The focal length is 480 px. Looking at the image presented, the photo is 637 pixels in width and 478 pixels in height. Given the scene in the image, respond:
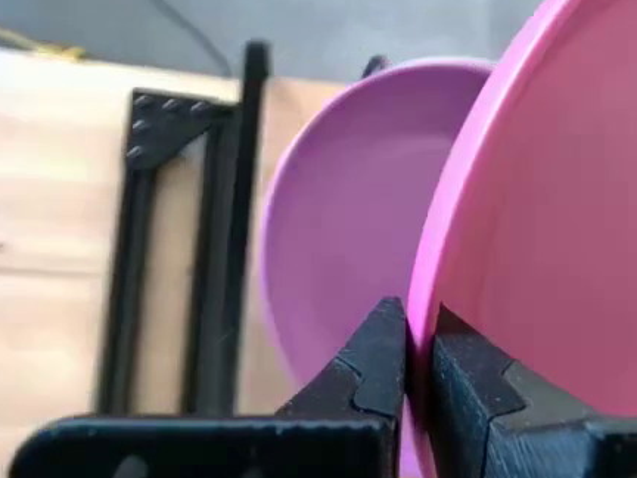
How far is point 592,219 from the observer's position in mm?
122

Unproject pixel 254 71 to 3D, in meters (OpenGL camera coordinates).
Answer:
(-0.029, 0.077, -0.225)

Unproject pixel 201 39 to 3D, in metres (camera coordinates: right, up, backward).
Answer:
(-0.306, 0.529, -1.299)

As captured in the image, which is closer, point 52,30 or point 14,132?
point 14,132

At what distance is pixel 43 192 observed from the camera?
37.8cm

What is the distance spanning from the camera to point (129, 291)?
1.225 feet

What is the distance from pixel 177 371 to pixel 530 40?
35.2 cm

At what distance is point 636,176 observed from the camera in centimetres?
12.2

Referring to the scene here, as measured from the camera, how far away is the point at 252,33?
1.313m

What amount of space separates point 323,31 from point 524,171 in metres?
1.347

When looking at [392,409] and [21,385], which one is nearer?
[392,409]

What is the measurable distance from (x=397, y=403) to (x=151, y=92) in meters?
0.363

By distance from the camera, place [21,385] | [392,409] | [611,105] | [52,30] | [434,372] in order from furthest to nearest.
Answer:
[52,30], [21,385], [611,105], [434,372], [392,409]

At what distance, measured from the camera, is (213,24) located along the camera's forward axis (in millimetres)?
1307

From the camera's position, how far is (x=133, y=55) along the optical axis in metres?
1.277

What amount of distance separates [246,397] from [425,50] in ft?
4.371

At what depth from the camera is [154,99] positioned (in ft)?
1.220
